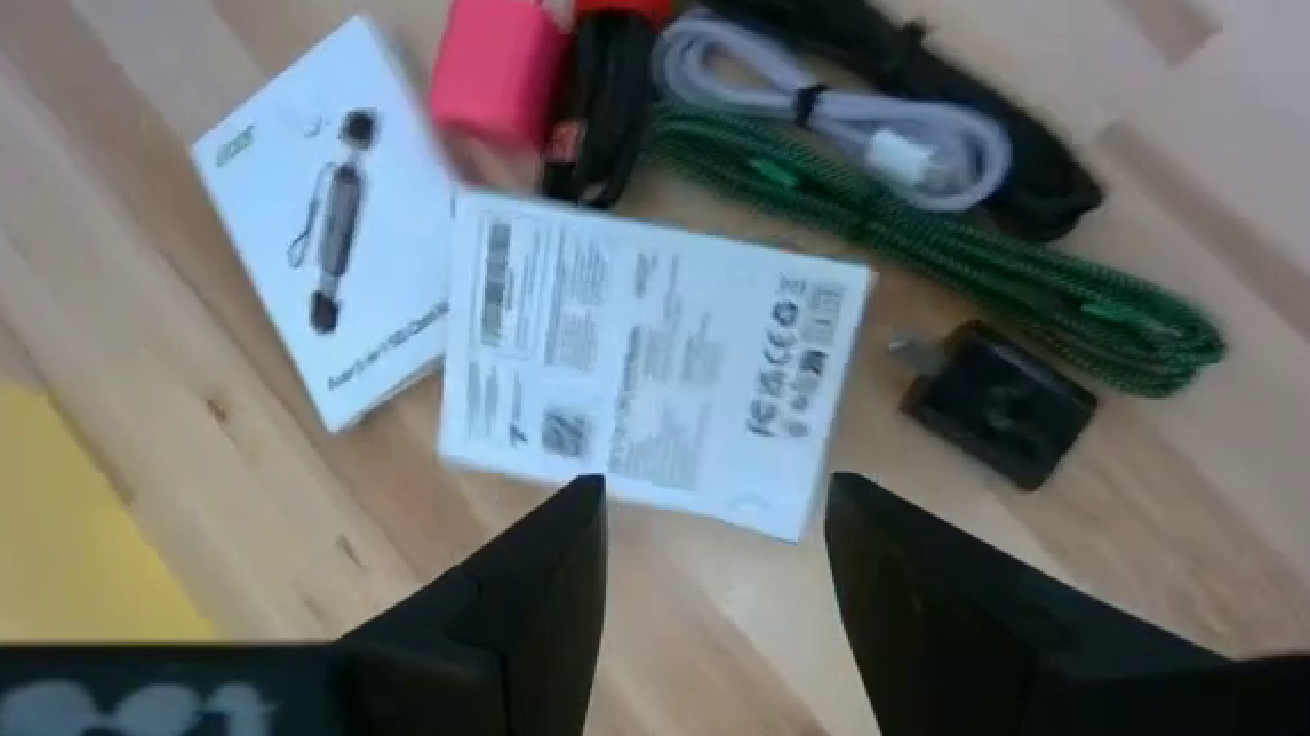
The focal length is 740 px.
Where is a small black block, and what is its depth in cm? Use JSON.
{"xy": [1000, 403], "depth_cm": 19.2}
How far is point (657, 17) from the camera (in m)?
0.22
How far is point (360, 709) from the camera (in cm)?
3.5
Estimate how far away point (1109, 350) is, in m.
0.21
